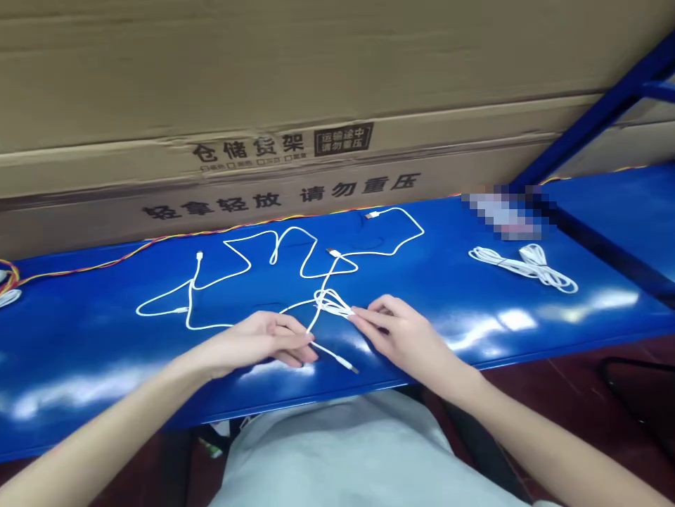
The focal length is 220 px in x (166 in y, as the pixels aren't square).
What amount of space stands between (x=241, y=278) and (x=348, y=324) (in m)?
0.200

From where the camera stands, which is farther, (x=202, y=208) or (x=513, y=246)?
(x=513, y=246)

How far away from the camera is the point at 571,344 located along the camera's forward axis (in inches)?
13.74

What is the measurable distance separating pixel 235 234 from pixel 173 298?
0.185m

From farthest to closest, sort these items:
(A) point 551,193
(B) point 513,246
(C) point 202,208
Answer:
(A) point 551,193
(B) point 513,246
(C) point 202,208

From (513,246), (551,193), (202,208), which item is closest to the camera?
(202,208)

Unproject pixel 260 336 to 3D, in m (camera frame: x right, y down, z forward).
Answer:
(-0.086, 0.120, 0.236)

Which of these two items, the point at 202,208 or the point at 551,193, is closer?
the point at 202,208

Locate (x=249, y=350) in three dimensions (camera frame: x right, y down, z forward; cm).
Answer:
(-9.3, 13.3, 22.3)

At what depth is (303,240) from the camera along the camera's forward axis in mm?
425

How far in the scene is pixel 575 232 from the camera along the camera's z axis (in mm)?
523

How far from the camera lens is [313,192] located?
40.3 centimetres

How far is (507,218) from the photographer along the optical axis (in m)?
0.482

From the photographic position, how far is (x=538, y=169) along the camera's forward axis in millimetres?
478

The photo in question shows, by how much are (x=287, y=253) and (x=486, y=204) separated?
1.409ft

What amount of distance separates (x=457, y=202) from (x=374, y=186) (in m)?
0.214

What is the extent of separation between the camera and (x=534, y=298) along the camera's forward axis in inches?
15.52

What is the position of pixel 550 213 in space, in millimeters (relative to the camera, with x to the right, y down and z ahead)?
(453, -115, 547)

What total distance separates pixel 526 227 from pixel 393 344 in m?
0.397

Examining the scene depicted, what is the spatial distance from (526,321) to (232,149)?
518 mm

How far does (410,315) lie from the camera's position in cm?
28.9

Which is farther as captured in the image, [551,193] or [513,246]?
[551,193]

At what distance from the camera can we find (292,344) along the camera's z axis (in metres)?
0.263
